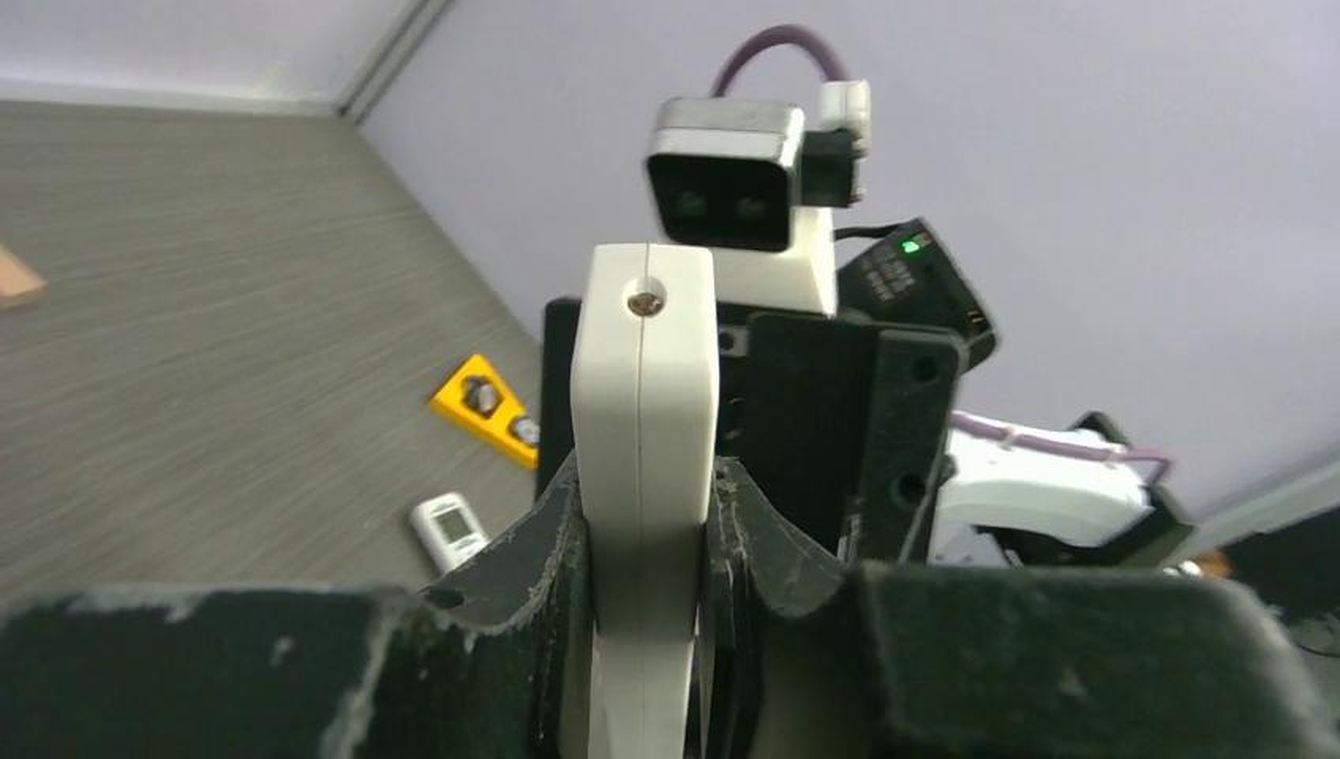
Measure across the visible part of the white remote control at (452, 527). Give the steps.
Real size ≈ 4.9 cm
Endpoints: (423, 544), (474, 515)
Size in the image = √((474 - 423)² + (544 - 515)²) = 59 px
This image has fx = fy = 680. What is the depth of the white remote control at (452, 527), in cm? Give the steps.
Distance from the camera = focal length × real size / size in the image = 680 × 4.9 / 59 = 56.5 cm
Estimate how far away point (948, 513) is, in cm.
37.1
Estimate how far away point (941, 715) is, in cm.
3.2
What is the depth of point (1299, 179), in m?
0.641
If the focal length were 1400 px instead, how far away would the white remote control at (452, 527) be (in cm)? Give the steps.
Distance from the camera = focal length × real size / size in the image = 1400 × 4.9 / 59 = 116.3 cm
